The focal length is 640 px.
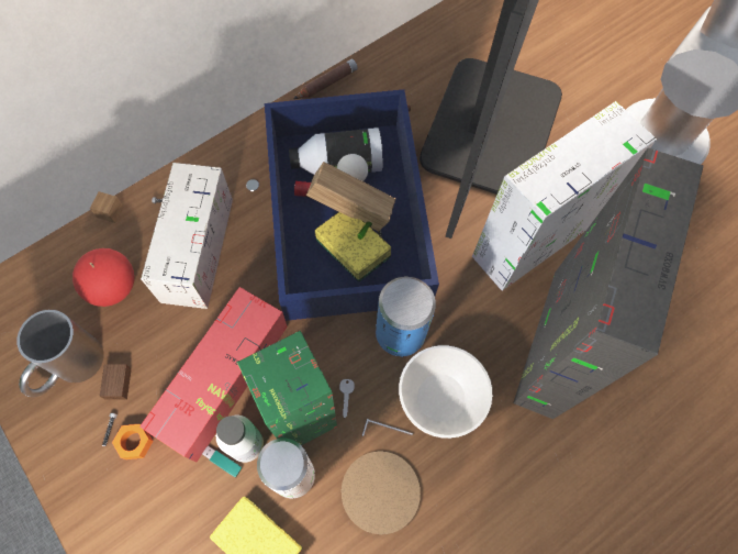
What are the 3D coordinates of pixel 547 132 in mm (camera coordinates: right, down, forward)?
(266, -216, 969)

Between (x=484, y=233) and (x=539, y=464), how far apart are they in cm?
29.3

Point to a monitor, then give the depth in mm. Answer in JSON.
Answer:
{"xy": [512, 125], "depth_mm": 973}

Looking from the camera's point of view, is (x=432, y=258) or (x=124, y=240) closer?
(x=432, y=258)

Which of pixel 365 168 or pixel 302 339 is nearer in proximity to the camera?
pixel 302 339

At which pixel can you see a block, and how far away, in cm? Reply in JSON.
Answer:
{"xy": [115, 381], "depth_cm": 80.2}

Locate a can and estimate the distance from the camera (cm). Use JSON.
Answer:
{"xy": [286, 468], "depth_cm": 65.8}

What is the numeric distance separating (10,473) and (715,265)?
1710 mm

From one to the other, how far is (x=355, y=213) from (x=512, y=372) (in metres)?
0.290

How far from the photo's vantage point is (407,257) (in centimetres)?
89.5

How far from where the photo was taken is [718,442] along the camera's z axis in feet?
2.662

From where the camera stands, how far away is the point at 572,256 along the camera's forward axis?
79.8 cm

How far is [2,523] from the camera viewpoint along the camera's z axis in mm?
1624

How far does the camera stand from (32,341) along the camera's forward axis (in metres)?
0.769

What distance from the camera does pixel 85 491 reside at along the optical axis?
771 millimetres

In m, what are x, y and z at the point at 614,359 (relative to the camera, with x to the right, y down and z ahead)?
(0.218, 0.074, 0.580)

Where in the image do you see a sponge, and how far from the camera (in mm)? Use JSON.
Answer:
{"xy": [353, 247], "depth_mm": 834}

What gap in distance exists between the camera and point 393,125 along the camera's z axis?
97.8cm

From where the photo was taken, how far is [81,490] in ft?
2.530

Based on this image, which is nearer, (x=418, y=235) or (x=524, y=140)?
(x=418, y=235)

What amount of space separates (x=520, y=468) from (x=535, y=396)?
101 millimetres
